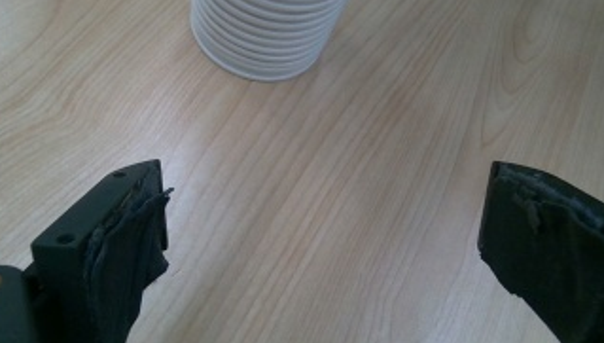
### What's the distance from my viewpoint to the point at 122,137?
The z-distance from the camera to the point at 122,137 is 17.6 centimetres.

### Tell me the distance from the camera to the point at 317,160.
The camera is separated from the point at 317,160 by 19.8 centimetres.

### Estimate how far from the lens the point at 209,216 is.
From the lens, the point at 209,216 is about 17.3 centimetres away.

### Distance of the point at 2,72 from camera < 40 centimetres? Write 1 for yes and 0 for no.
1

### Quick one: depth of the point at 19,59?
The point at 19,59 appears at a camera distance of 17.8 centimetres.

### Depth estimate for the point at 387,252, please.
The distance from the camera to the point at 387,252 comes out to 18.9 centimetres.

